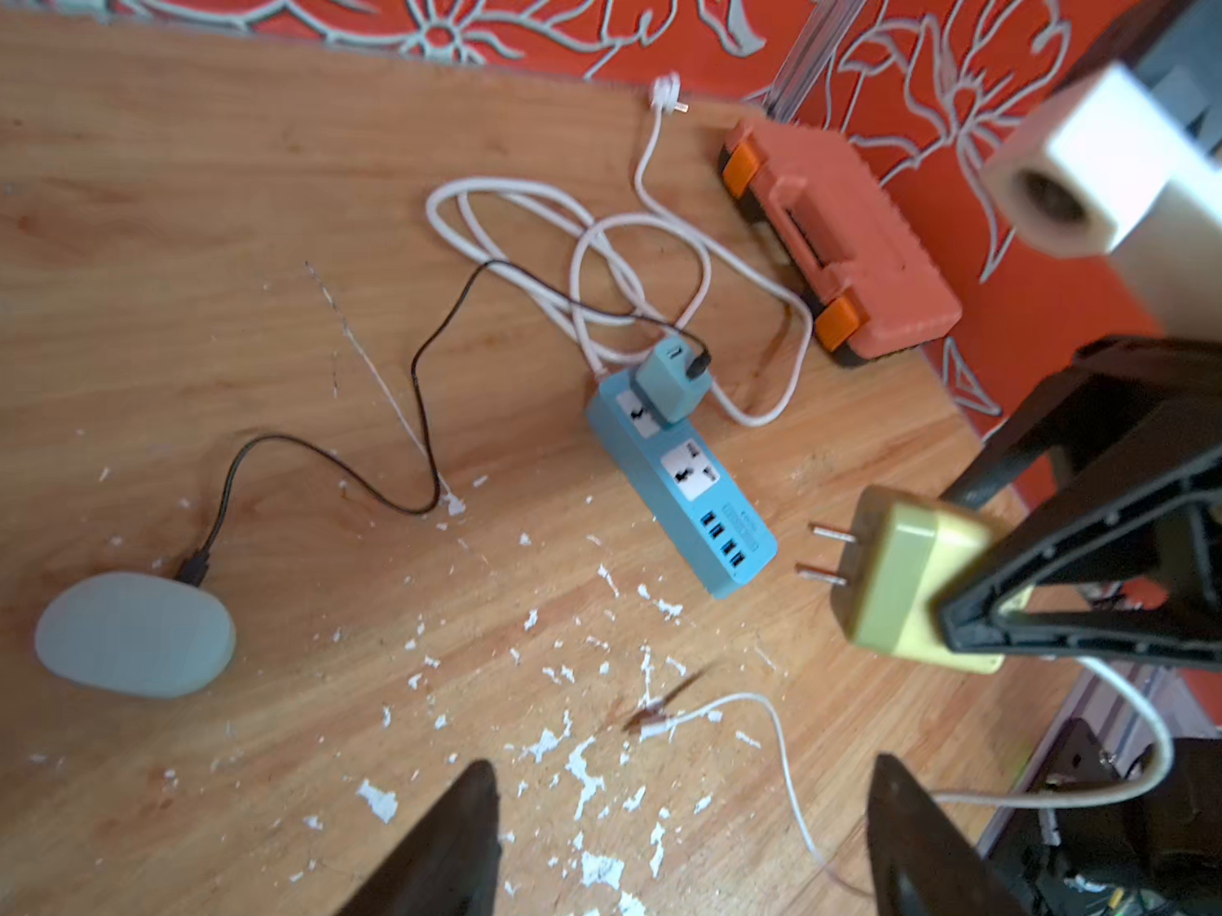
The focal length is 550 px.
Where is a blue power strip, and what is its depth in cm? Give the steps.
Pixel: (681, 480)
Endpoints: (606, 377), (751, 578)
Size in the image = sqrt((751 - 606)**2 + (578 - 377)**2) = 248 px
True size ~ 15.7 cm
Distance from the camera = focal length * true size / size in the image = 550 * 15.7 / 248 = 34.8 cm
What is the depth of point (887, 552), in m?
0.164
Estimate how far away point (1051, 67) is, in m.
0.550
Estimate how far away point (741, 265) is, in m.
0.537
